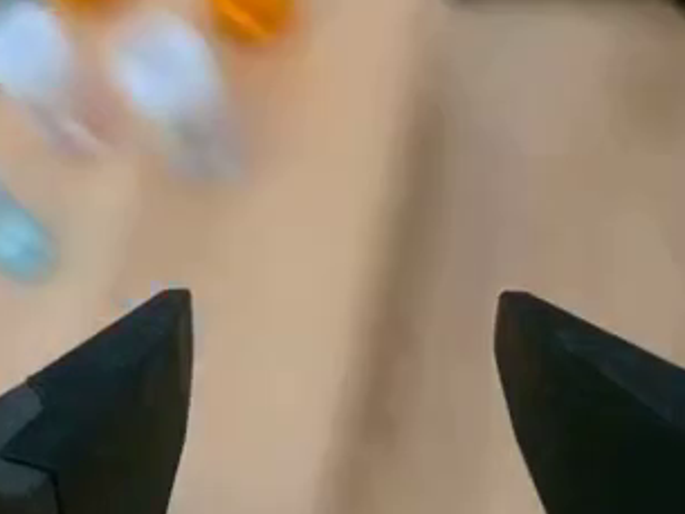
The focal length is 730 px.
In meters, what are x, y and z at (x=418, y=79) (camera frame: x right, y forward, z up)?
(0.030, 0.292, 0.072)

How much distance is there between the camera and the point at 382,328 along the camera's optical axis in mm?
401

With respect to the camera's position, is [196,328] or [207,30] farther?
[207,30]

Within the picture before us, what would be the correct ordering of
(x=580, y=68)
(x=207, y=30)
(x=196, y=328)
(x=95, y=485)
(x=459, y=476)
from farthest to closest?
(x=580, y=68), (x=459, y=476), (x=207, y=30), (x=196, y=328), (x=95, y=485)

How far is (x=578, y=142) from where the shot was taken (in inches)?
17.20

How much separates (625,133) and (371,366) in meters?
0.20

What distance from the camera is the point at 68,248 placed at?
271 millimetres

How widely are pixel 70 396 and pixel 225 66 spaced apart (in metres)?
0.25

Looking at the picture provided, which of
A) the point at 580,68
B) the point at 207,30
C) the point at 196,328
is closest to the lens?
the point at 196,328

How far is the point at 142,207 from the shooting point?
0.28 meters

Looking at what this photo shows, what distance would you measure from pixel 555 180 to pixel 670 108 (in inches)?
3.30

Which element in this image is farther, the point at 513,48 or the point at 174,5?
the point at 513,48

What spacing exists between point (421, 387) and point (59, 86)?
233 millimetres

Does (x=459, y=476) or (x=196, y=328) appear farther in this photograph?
(x=459, y=476)

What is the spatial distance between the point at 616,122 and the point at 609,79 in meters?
0.03

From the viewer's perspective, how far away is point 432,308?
0.40m

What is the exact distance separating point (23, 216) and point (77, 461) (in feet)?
0.70

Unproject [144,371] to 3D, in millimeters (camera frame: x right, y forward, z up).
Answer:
(-22, 78, -12)

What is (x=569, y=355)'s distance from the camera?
3.43 inches

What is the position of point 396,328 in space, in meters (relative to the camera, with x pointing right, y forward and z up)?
(0.028, 0.400, -0.038)

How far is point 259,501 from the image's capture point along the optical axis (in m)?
0.23

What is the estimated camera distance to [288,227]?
26.6cm

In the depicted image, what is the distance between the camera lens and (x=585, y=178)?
42.7cm
